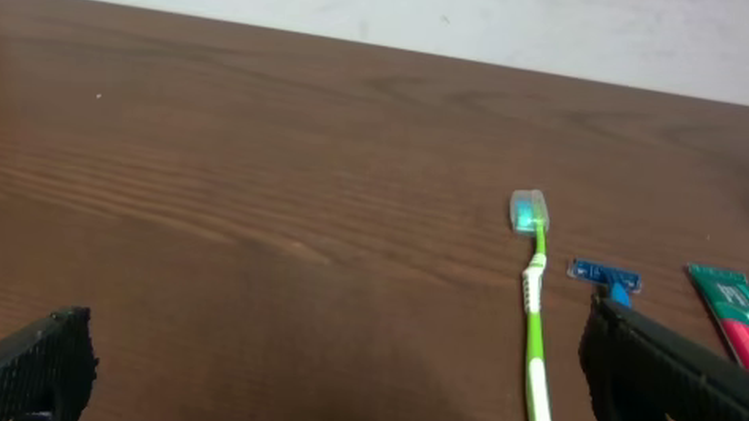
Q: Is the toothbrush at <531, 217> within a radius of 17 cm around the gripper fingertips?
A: No
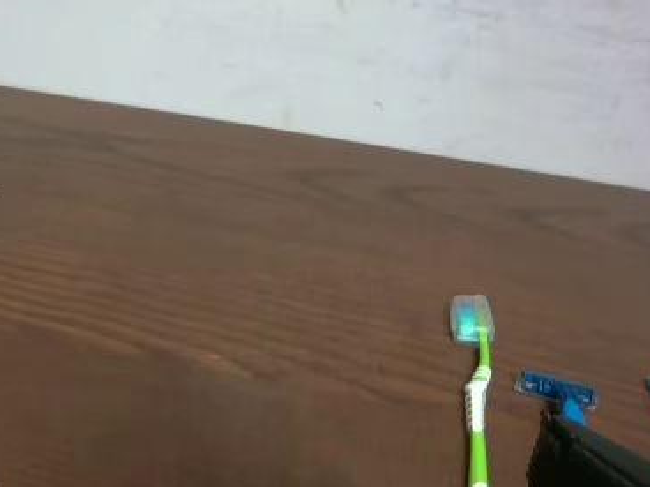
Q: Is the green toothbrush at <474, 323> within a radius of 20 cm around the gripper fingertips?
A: No
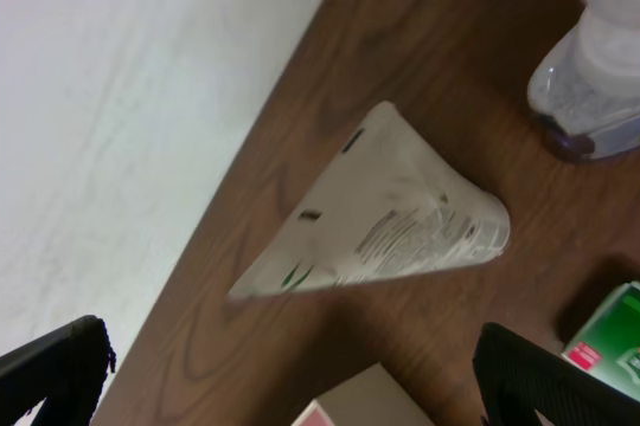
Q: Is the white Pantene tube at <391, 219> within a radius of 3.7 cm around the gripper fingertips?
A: No
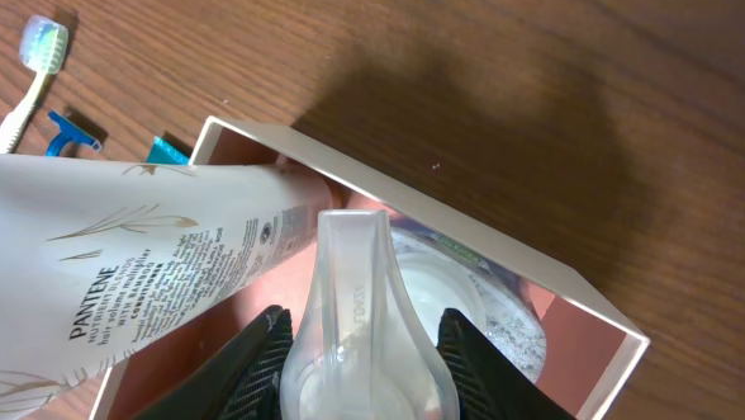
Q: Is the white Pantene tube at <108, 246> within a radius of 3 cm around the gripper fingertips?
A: No
